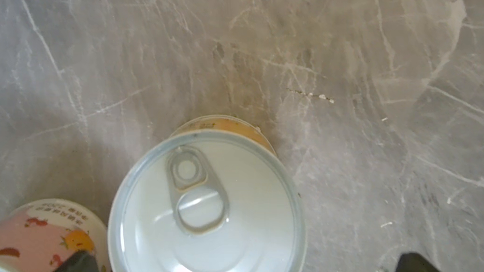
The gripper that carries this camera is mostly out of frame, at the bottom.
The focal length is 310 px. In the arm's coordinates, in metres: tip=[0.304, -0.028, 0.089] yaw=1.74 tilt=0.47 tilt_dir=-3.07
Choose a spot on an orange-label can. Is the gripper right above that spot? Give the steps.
Orange-label can: at (204, 227)
Where the gripper would land: (238, 232)
Gap right in the image ≈ -0.013 m
Gap up in the image ≈ 0.001 m
Image right, in the arm's axes = (cos(yaw), sin(yaw)) = (cos(1.74), sin(1.74)) = (-0.168, 0.986)
Image up, in the arm's axes = (-sin(yaw), cos(yaw)) = (-0.986, -0.168)
Move = gap right · image right + gap up · image up = -0.013 · (-0.168, 0.986) + 0.001 · (-0.986, -0.168) = (0.001, -0.013) m
New position = tip + move = (0.304, -0.028) + (0.001, -0.013) = (0.305, -0.041) m
Length of the move = √(0.001² + (-0.013)²) = 0.013 m
Lined up (within 0.02 m)? 0.013 < 0.02, so yes
